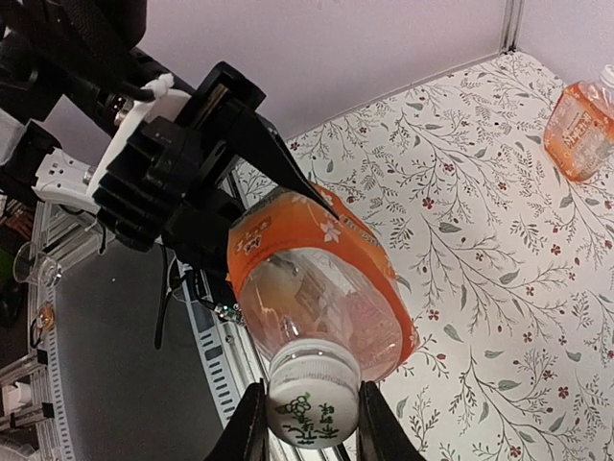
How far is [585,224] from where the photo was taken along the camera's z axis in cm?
37.5

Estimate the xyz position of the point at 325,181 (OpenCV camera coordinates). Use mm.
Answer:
(27, -75, 515)

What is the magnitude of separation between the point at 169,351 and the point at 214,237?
1.189ft

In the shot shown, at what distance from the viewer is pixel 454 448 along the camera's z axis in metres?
0.300

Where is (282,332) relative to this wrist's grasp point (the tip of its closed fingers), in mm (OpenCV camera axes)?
(-12, -11, 32)

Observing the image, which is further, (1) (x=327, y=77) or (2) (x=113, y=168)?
(1) (x=327, y=77)

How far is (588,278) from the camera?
34.1 cm

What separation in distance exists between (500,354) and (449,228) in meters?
0.187

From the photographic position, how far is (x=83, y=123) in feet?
1.394

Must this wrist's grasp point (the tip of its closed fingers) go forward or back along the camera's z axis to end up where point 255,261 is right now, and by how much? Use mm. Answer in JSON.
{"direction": "forward", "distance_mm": 43}

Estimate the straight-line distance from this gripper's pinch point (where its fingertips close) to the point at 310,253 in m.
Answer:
0.058

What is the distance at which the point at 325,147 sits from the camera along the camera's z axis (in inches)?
21.59

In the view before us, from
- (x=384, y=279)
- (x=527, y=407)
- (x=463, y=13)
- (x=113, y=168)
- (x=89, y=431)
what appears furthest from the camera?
(x=463, y=13)

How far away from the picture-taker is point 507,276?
379 mm

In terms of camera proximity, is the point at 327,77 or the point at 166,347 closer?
the point at 166,347

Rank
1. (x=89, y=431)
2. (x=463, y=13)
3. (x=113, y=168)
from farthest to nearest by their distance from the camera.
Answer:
(x=463, y=13) → (x=89, y=431) → (x=113, y=168)

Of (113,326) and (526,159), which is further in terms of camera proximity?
(113,326)

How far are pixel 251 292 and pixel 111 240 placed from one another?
22.45 inches

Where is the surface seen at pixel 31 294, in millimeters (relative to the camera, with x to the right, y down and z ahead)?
(-660, 156, 572)

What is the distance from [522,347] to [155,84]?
0.446 m

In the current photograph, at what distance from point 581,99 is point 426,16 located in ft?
1.084

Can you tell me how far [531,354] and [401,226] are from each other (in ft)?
0.835

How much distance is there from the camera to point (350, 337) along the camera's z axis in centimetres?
12.8

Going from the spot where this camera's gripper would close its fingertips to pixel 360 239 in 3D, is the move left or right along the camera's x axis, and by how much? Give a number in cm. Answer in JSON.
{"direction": "right", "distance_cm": 2.3}

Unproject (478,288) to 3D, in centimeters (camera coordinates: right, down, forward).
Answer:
(22.1, 7.8, 38.4)

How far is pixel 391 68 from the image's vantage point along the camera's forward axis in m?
0.588

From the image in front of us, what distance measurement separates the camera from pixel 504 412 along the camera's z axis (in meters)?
0.303
